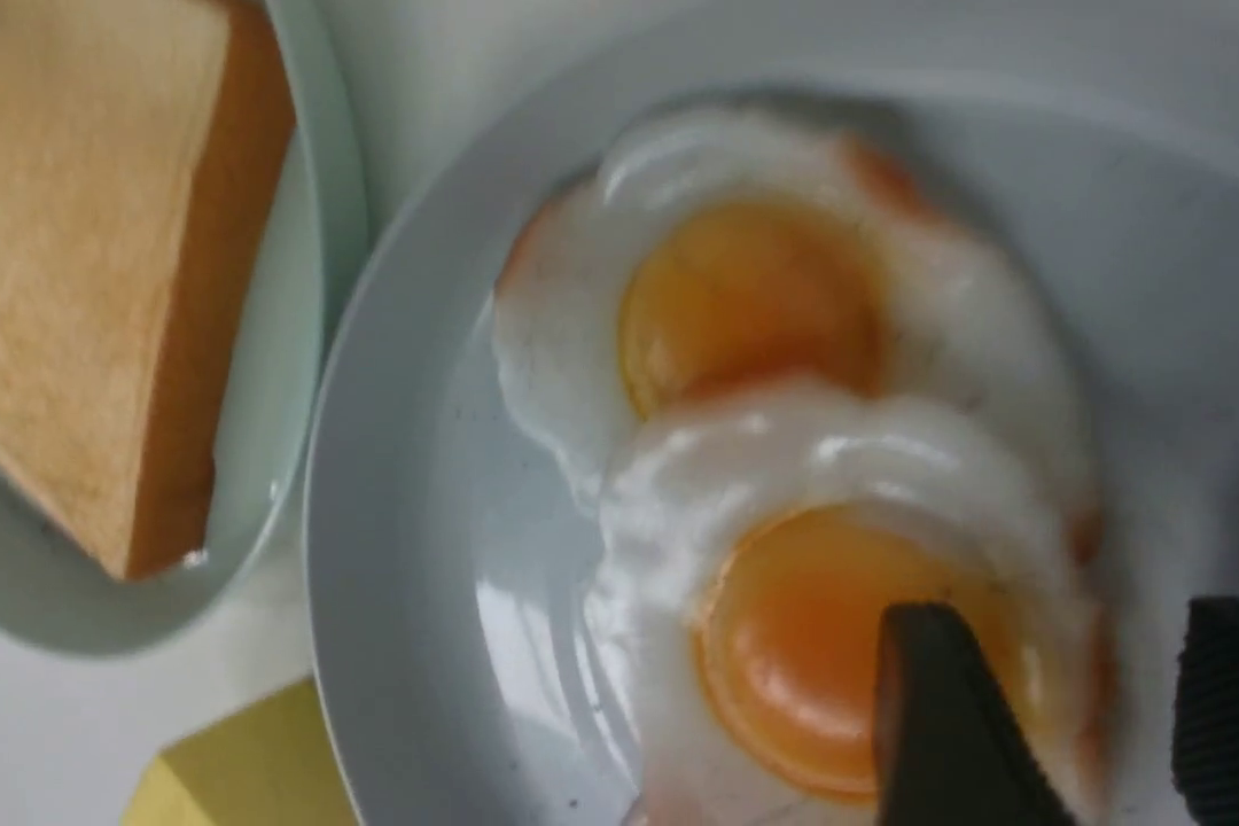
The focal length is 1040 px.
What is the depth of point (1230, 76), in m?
0.111
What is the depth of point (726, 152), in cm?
14.3
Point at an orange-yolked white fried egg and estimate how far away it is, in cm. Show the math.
Position in the image: (808, 506)
Edge pixels: (587, 602), (1096, 602)
Apparent span = 1096 − 587 = 509 px
Physical span ≈ 6.9 cm
Depth = focal length × physical span ÷ apparent span = 1040 × 6.9 ÷ 509 = 14.1 cm
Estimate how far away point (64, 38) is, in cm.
18.8
